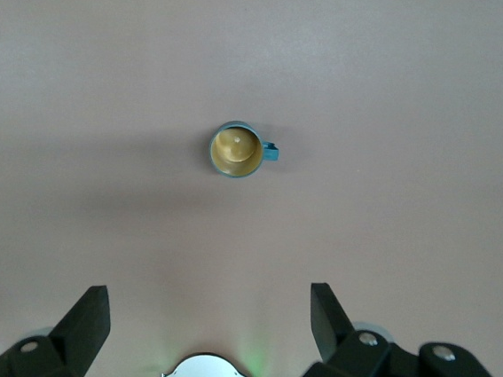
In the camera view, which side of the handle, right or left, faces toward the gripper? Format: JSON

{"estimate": "left"}

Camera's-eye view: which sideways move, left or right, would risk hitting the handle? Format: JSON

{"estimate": "right"}

